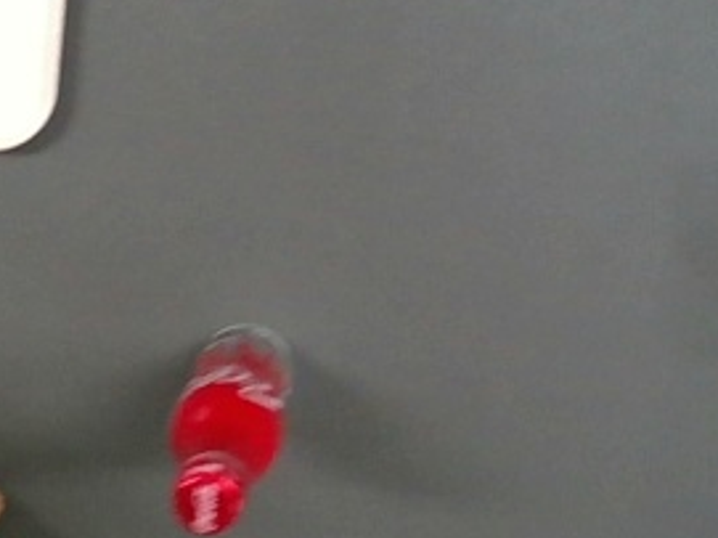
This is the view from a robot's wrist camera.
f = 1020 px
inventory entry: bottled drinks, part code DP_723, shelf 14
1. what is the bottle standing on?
it's standing on a plain grey surface.
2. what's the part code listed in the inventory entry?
the part code is DP_723.
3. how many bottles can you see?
there is one bottle.
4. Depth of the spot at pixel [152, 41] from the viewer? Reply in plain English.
The spot at pixel [152, 41] sits about 54.4cm away.
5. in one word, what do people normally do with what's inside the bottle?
drink
